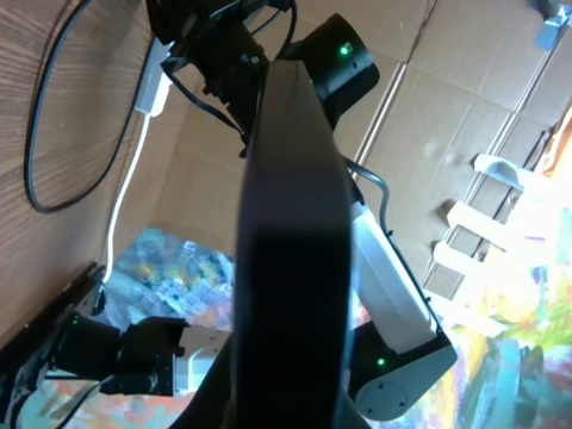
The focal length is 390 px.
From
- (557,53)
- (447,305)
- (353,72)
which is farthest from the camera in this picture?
(447,305)

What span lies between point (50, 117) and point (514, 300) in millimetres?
1216

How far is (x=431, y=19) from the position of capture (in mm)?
890

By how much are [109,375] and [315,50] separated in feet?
1.26

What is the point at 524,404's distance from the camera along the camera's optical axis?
124.3cm

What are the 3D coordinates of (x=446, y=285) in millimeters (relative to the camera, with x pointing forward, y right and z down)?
(1098, 439, 196)

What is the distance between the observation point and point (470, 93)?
3.098ft

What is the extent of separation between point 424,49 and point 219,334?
0.80m

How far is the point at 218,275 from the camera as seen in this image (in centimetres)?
102.8

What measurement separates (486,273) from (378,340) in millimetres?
810

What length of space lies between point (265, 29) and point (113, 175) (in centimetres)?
53.6

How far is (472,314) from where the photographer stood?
113.2cm

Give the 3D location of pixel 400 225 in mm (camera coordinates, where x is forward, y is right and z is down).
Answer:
(1035, 297, 30)

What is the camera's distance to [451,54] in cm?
91.5

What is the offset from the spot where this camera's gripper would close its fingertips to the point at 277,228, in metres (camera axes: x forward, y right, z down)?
(-0.044, 0.007, -0.032)

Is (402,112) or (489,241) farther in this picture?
(489,241)

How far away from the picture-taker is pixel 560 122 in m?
0.98

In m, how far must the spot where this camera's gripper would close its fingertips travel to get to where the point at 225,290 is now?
0.97

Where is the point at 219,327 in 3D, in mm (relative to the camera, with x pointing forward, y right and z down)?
(1065, -185, 313)

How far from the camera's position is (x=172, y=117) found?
29.77 inches

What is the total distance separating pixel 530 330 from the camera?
1162 millimetres

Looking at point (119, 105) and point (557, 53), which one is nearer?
point (119, 105)

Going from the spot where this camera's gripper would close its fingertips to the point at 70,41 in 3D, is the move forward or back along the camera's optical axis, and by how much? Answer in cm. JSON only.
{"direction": "forward", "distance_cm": 18.4}

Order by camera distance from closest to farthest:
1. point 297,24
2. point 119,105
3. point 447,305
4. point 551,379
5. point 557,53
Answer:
point 119,105 < point 297,24 < point 557,53 < point 447,305 < point 551,379

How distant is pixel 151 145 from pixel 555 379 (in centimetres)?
134.2

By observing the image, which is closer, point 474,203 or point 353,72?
point 353,72

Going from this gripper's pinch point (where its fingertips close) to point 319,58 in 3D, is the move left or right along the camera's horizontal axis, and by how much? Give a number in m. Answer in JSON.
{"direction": "right", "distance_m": 0.035}
